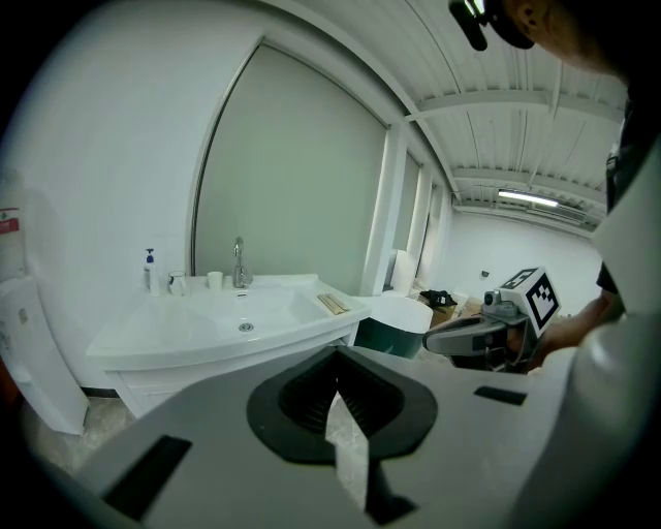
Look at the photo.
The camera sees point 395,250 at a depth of 242 centimetres.
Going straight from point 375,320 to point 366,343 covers 25 centimetres.
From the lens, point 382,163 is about 159 centimetres away.
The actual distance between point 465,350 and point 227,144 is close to 125 centimetres.
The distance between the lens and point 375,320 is 94 centimetres.
